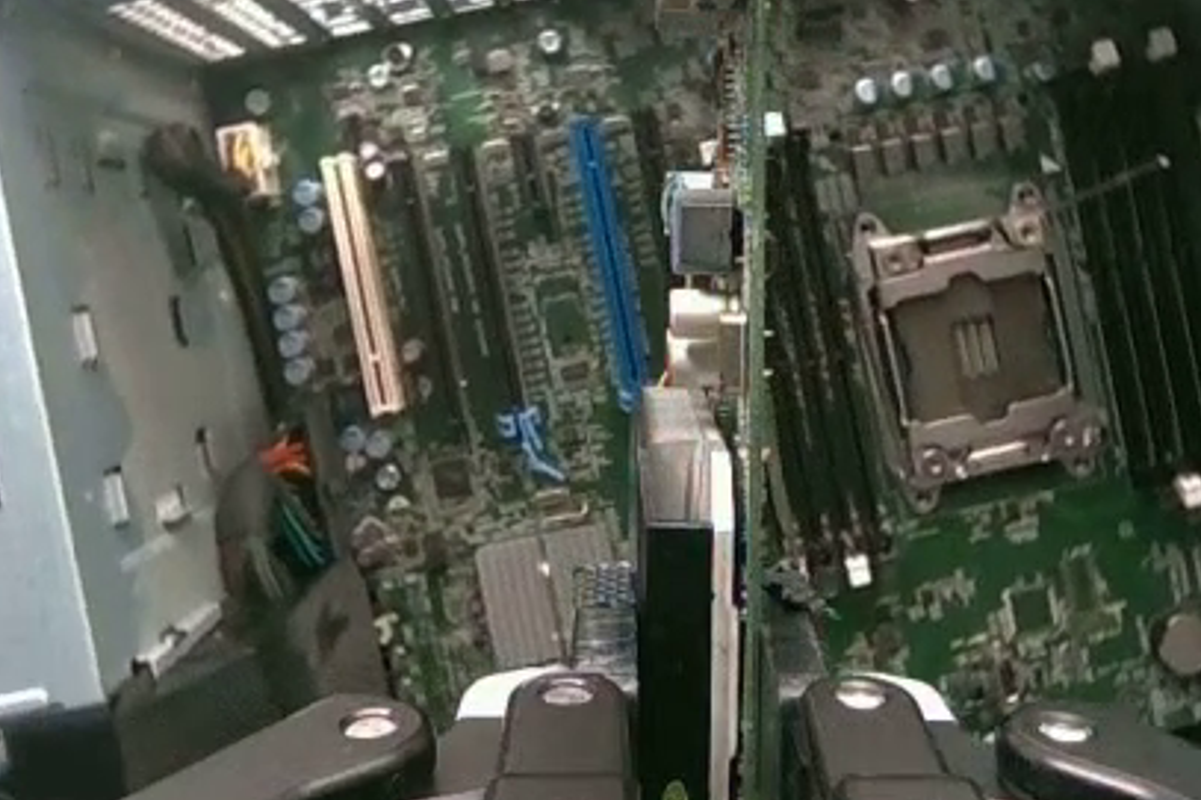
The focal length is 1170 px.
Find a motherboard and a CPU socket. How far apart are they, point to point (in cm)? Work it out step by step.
Motherboard: at (1016, 509), depth ~ 39.5 cm
CPU socket: at (966, 332), depth ~ 39.2 cm
Offset across the image ~ 6.3 cm
Depth offset = 39.5 - 39.2 = 0.3 cm
Straight-line distance = sqrt(offset across the image**2 + depth offset**2) = sqrt(6.3**2 + 0.3**2) = 6.3 cm
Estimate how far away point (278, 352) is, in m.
0.385
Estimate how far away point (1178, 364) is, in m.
0.396
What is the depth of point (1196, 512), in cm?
39.7
